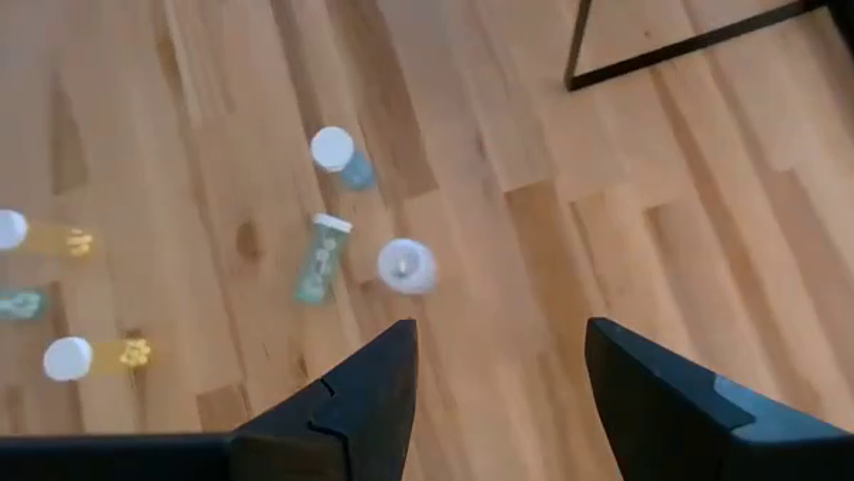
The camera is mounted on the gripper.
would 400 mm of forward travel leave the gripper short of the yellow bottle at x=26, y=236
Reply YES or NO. NO.
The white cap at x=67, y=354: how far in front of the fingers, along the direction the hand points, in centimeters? 15.2 cm along the approach axis.
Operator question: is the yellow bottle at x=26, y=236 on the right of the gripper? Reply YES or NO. NO.
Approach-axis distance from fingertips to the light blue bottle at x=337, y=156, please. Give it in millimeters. Still 202 mm.
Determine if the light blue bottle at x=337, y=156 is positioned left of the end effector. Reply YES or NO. YES.
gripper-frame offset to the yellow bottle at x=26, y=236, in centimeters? Move 31.6 cm left, 4.2 cm down and 20.5 cm forward.
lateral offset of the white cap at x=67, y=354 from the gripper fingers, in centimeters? Maybe 26.3 cm left.
